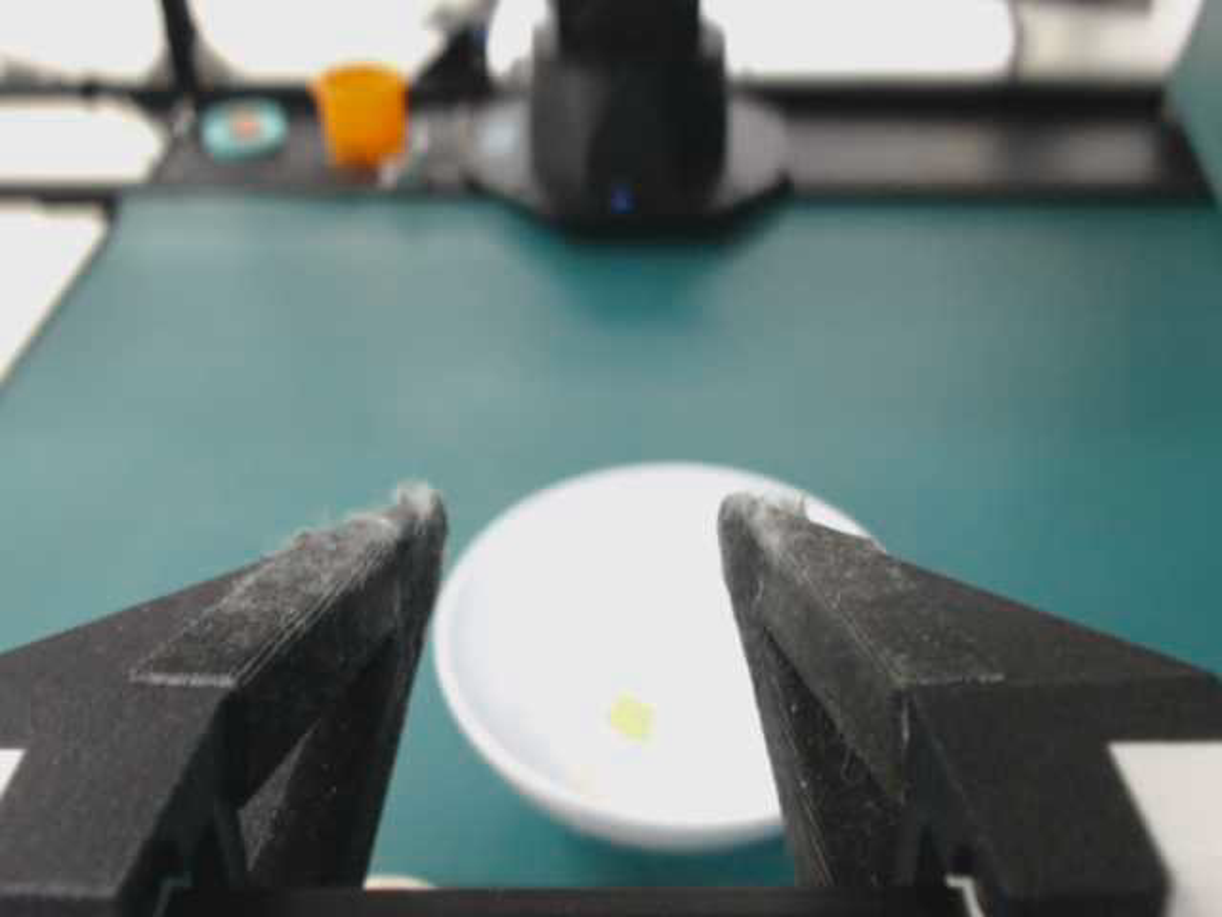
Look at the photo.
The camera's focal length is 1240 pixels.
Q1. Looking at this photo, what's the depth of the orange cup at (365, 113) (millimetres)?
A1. 784 millimetres

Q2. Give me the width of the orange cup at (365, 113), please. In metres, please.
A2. 0.056 metres

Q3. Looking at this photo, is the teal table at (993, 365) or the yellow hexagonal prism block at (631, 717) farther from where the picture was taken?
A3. the teal table

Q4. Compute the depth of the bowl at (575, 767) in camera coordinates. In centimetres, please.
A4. 40.9 centimetres

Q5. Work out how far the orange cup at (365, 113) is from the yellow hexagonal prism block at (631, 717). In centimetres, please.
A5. 50.3 centimetres

